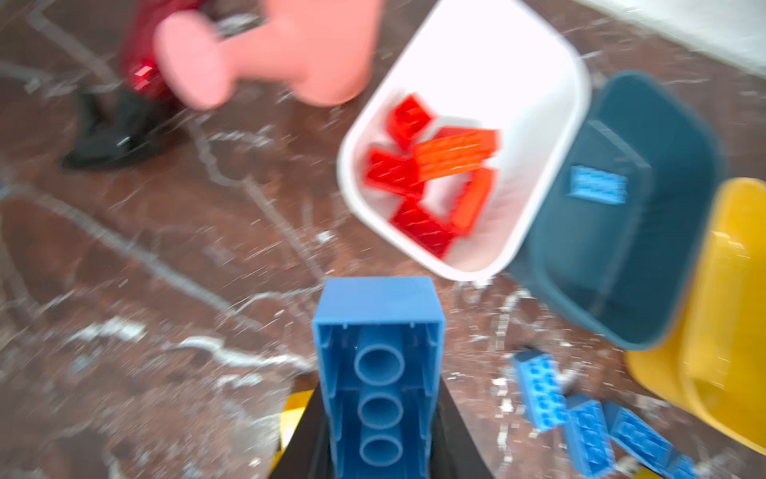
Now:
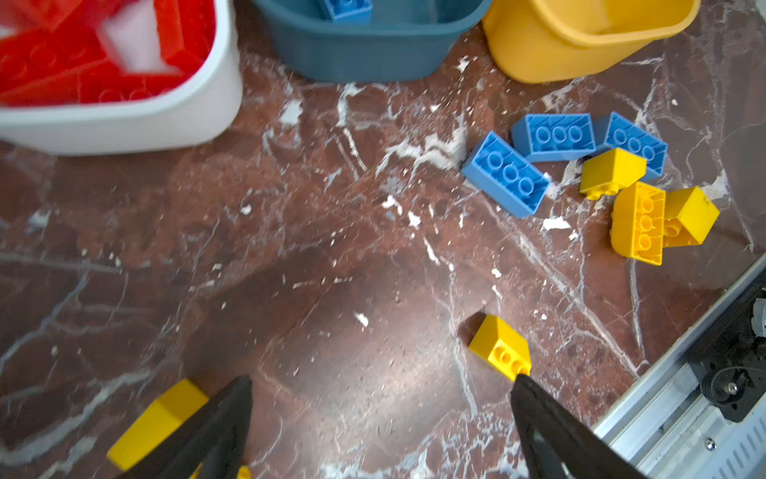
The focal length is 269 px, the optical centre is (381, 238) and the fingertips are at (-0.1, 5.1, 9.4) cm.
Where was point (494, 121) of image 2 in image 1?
[598, 384]
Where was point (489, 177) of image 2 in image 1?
[572, 426]
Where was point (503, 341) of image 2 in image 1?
out of view
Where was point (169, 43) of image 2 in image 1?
[460, 214]
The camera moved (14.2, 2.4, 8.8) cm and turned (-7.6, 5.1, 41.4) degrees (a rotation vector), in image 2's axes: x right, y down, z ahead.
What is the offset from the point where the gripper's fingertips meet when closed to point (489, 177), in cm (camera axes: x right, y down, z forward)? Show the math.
Same point in image 1: (572, 426)
Lens distortion: small
Without the rotation = (572, 426) rotated by (7.6, -5.1, -41.4) degrees = (588, 228)
Parallax in x = 588 − 489 = 99 px
Pixels from centre = 588 − 381 = 207 px
Depth = (focal length × move right − pixels from centre × move ahead) / parallax = (269 × 14.2 − 207 × 8.8) / 99 = (3819.8 − 1821.6) / 99 = 1998.2 / 99 = 20.2 cm
Right of the camera ≈ 8.1 cm
Down from the camera ≈ -4.3 cm
Offset = (right, down, depth) − fingertips = (8.1, -4.3, 20.2) − (-0.1, 5.1, 9.4) = (8.2, -9.4, 10.8) cm
Between the fingers? no
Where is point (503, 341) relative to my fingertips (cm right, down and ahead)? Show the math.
Same point in image 1: out of view, so can't triangulate
Depth by eye ≈ 19.0 cm
Right of the camera ≈ 8.6 cm
Down from the camera ≈ 6.8 cm
Offset = (right, down, depth) − fingertips = (8.6, 6.8, 19.0) − (-0.1, 5.1, 9.4) = (8.7, 1.7, 9.6) cm
Between the fingers? no
